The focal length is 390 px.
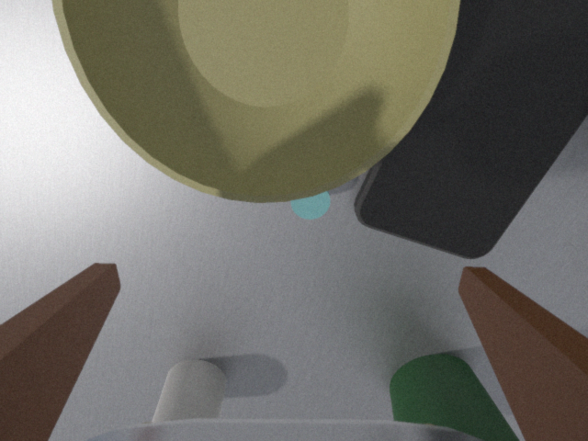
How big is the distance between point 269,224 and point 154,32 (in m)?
0.096

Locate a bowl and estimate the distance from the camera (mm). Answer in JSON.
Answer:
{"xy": [259, 84], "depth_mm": 159}

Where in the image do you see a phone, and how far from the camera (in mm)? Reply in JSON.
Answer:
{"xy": [485, 127], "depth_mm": 164}

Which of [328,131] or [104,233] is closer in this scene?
[328,131]

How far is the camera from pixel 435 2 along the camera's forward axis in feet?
0.400

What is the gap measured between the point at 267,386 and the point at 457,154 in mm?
182

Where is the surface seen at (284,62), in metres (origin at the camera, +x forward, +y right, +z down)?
(0.155, -0.004, -0.063)

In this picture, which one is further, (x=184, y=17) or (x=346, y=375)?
(x=346, y=375)

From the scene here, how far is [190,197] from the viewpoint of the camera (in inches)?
7.35

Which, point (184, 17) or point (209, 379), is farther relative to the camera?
point (209, 379)

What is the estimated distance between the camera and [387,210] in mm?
182

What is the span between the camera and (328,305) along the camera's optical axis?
220mm

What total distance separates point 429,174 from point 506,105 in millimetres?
41

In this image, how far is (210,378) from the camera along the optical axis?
0.232 meters

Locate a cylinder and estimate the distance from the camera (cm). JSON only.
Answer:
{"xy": [191, 392], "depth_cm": 21.8}

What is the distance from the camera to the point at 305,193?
5.71 inches

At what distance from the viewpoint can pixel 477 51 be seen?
5.91 inches

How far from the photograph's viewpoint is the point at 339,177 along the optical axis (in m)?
0.142

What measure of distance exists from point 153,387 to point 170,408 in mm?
47

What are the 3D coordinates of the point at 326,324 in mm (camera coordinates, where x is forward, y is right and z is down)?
(227, 19, 61)
